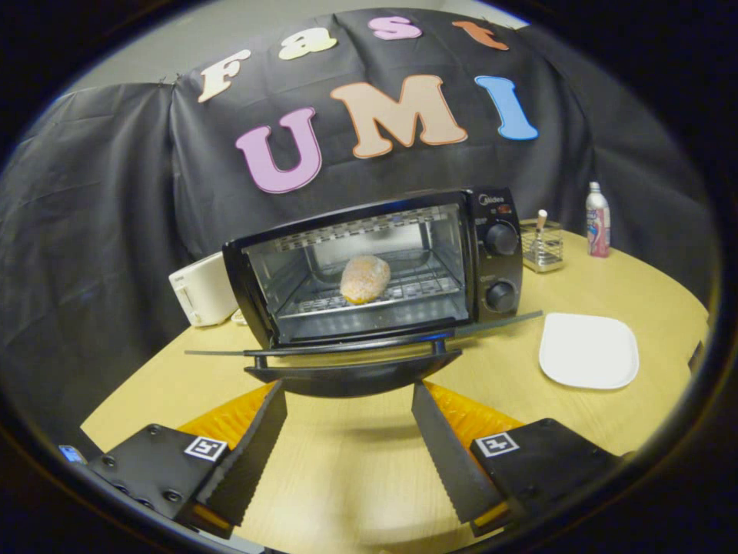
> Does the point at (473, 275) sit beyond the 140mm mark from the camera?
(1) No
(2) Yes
(2) Yes
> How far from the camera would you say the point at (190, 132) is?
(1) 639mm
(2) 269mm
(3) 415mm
(1) 639mm
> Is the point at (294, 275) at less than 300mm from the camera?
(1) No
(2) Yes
(1) No
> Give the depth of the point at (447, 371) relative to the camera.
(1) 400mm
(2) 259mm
(2) 259mm
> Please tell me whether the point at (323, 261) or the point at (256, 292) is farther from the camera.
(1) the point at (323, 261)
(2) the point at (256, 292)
(1) the point at (323, 261)
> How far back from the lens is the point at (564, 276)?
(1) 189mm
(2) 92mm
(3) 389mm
(3) 389mm
